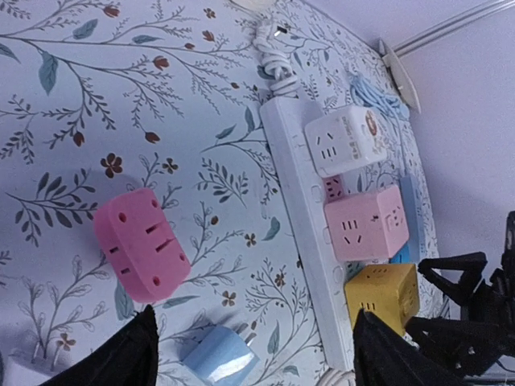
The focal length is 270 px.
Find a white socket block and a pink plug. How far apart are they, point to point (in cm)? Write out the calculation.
White socket block: at (346, 138), depth ≈ 23.0 cm
Pink plug: at (138, 241), depth ≈ 14.1 cm
Difference in the image plane ≈ 16.3 cm
Depth difference = 23.0 - 14.1 = 8.9 cm
Distance = sqrt(difference in the image plane^2 + depth difference^2) = sqrt(16.3^2 + 8.9^2) = 18.6 cm
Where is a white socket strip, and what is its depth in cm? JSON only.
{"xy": [285, 116], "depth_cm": 25.5}
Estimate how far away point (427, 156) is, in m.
0.67
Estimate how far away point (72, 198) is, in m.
0.15
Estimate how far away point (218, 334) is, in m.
0.18
